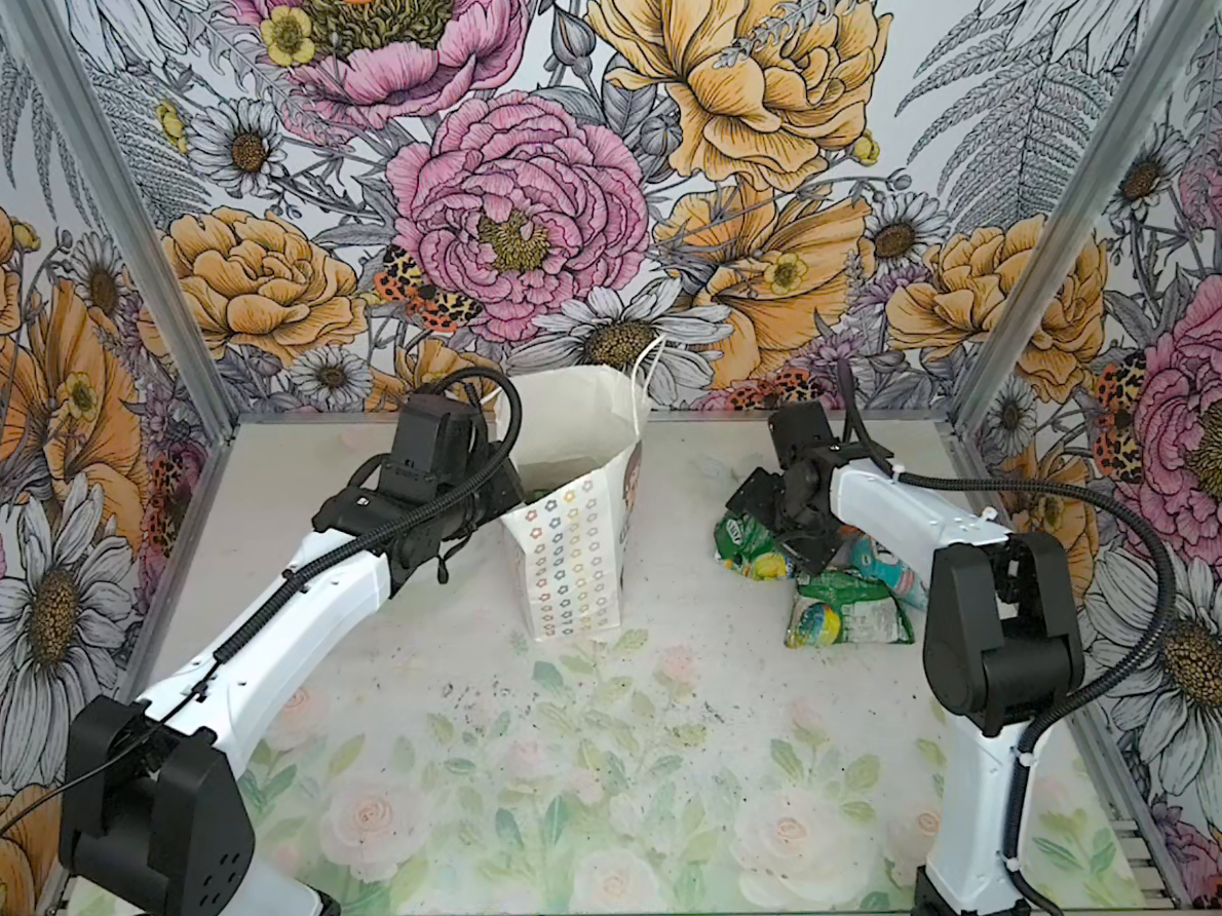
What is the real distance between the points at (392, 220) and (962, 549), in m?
0.783
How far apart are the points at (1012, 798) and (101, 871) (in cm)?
63.3
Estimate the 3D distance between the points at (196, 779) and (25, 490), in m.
0.573
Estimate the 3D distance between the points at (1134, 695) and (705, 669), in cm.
50.0
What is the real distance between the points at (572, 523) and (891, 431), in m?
0.680
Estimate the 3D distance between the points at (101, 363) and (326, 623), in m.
0.636
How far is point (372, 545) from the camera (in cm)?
56.5
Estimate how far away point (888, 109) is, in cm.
91.7
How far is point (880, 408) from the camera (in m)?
1.287
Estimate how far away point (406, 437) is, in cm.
62.9
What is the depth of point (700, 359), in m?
1.198
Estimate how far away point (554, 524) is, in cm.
81.7
